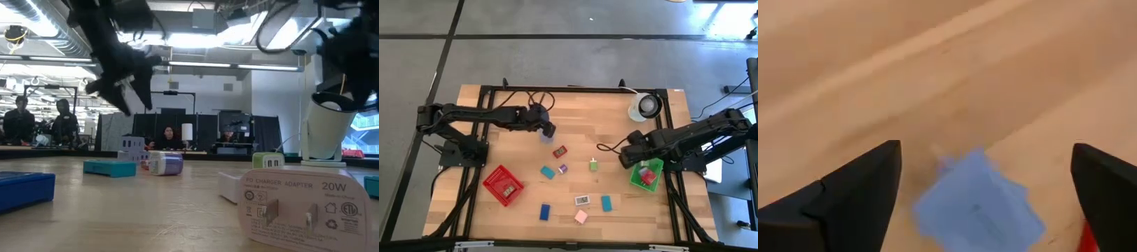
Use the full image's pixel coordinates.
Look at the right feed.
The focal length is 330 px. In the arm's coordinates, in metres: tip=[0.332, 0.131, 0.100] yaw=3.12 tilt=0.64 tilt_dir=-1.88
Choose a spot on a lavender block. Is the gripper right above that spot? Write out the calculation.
Lavender block: at (976, 214)
Spot straight below the gripper: (953, 165)
Error right in the picture ~ 0.011 m
Error up in the picture ~ -0.023 m
Picture right, in the arm's axes = (cos(yaw), sin(yaw)) = (cos(3.12), sin(3.12)) = (-1.000, 0.022)
Picture up, in the arm's axes = (-sin(yaw), cos(yaw)) = (-0.022, -1.000)
Move = error right * picture right + error up * picture up = 0.011 * (-1.000, 0.022) + (-0.023) * (-0.022, -1.000) = (-0.010, 0.023) m
Target = tip + move = (0.332, 0.131) + (-0.010, 0.023) = (0.322, 0.154) m
Distance to move = sqrt((-0.010)**2 + 0.023**2) = 0.025 m
Lined up (within 0.02 m)? 0.025 >= 0.02, so no
